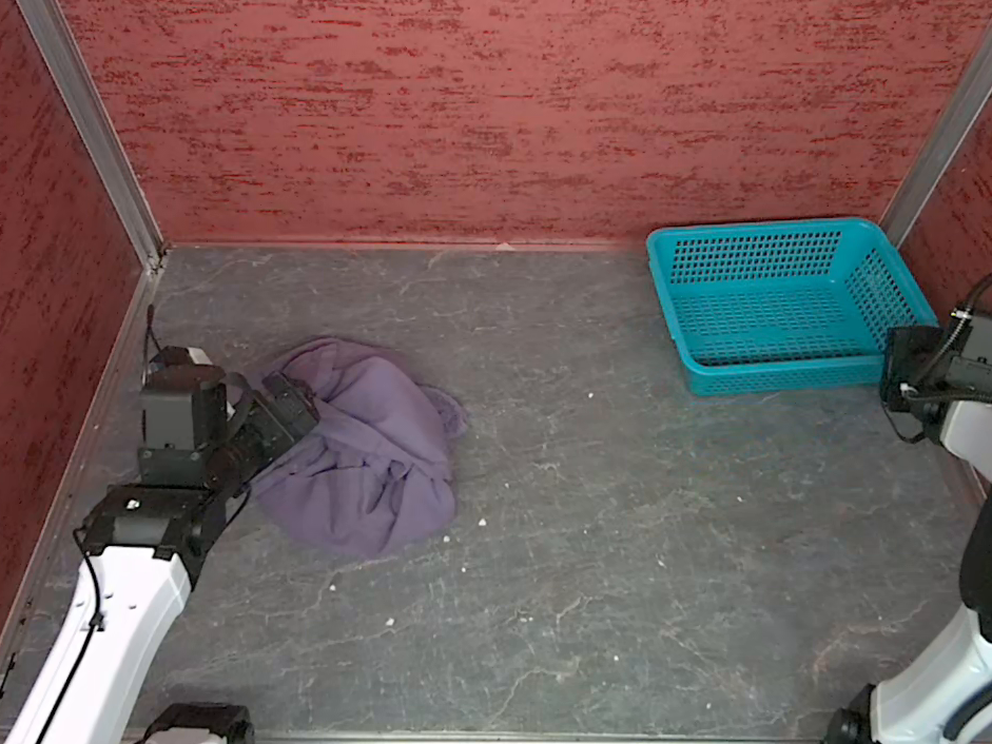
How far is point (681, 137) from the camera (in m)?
1.10
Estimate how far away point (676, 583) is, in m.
0.90
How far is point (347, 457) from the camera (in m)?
0.93
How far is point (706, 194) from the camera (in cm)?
118.2
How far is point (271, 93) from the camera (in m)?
1.04
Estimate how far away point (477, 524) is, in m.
0.94
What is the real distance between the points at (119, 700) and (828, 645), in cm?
72.9
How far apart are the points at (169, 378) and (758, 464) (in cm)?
73.6
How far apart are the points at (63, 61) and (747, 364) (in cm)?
95.9
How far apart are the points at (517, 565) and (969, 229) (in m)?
0.79
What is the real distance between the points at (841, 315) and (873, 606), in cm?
43.8
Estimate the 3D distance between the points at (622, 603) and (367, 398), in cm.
38.3
